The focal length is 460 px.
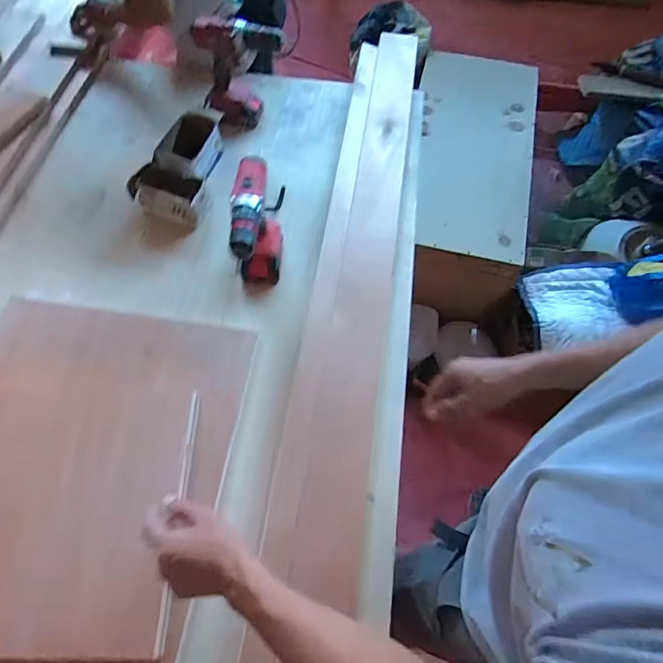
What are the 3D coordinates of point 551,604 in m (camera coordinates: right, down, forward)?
(0.122, 0.152, 0.258)

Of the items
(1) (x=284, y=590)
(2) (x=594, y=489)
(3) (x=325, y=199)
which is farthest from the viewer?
(3) (x=325, y=199)

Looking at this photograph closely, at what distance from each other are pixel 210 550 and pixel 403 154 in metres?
0.881

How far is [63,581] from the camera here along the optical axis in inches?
23.49

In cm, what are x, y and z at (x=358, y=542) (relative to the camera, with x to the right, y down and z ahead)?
(4.0, 31.6, 69.3)

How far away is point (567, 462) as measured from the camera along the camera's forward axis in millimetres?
327

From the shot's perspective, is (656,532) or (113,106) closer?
(656,532)

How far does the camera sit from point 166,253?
938 millimetres

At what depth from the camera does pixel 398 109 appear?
3.743 feet

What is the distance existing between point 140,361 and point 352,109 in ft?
2.680

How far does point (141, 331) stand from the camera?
816 millimetres

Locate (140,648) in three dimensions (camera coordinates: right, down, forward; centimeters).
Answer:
(-24.4, 40.6, 59.5)

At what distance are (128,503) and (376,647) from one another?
38.9 centimetres

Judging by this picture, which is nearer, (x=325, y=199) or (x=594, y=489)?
(x=594, y=489)

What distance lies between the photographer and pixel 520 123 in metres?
1.590

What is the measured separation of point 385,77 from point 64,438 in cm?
105.9

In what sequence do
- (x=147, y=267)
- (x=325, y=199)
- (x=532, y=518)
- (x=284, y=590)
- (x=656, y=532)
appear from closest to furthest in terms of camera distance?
(x=656, y=532) < (x=532, y=518) < (x=284, y=590) < (x=147, y=267) < (x=325, y=199)

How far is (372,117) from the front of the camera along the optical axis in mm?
1092

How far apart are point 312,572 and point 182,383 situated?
1.155 ft

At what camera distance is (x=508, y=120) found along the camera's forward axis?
63.30 inches

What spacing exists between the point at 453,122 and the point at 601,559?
163.9 cm

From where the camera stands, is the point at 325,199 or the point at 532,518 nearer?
the point at 532,518

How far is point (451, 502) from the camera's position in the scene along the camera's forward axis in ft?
4.751
